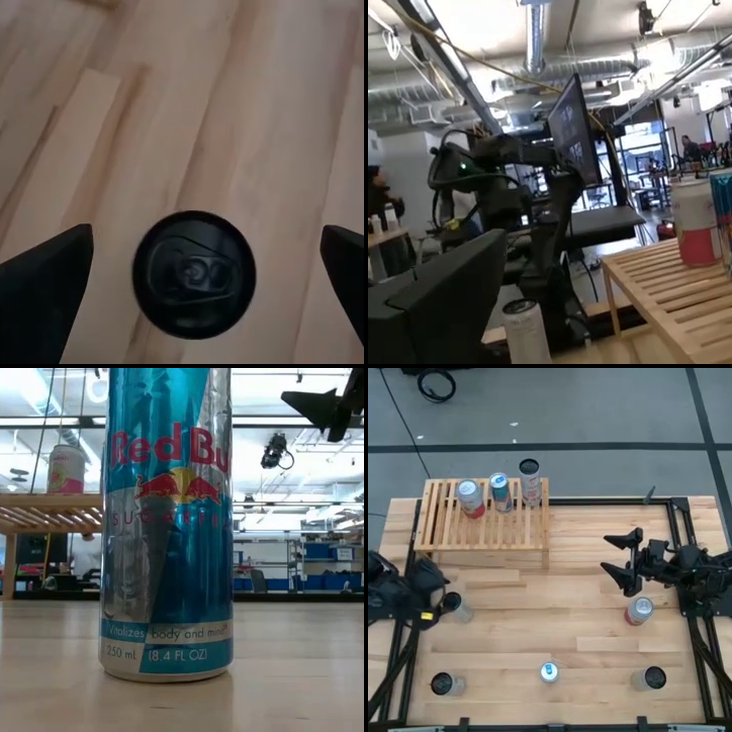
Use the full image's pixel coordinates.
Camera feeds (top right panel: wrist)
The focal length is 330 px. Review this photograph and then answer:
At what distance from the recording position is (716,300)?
336 mm

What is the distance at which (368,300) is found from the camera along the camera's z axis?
2.59 inches

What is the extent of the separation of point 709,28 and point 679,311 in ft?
16.632

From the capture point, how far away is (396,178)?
213.32 inches

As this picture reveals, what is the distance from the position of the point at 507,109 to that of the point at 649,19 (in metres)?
2.579

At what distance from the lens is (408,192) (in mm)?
5424

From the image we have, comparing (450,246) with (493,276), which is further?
(450,246)

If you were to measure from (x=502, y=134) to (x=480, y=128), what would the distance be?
5.193m

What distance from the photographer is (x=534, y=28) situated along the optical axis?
3.356 meters

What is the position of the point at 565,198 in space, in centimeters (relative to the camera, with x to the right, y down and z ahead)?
(3.9, 3.9, 76.5)

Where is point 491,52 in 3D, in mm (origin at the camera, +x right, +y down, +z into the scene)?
(-720, -1655, 4294)

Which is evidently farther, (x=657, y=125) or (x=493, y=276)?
(x=657, y=125)

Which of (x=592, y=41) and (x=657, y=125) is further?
(x=657, y=125)

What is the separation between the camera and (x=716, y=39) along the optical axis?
4.386m

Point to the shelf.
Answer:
(698, 293)

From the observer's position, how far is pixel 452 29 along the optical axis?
3686mm

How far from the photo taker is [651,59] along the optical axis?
4.548 m

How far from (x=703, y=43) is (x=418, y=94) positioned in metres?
4.026
